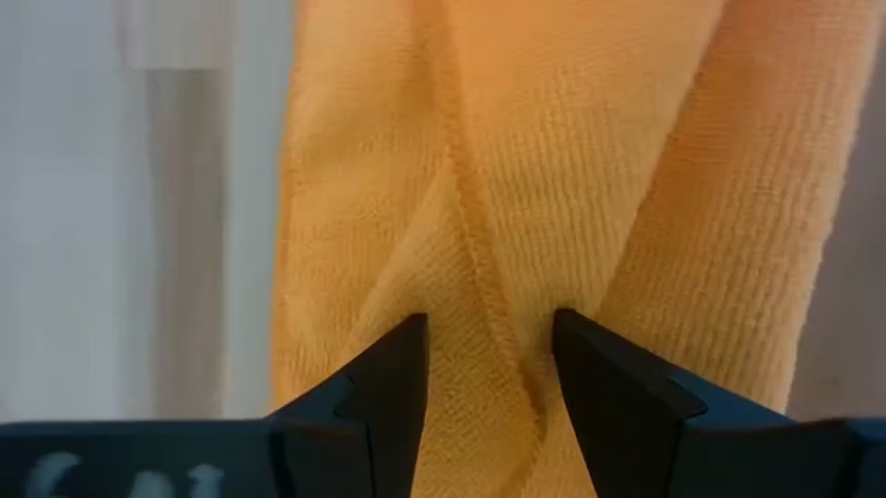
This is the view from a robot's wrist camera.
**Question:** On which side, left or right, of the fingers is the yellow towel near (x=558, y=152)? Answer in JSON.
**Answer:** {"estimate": "right"}

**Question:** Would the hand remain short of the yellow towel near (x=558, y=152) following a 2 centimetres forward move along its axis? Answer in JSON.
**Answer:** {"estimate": false}

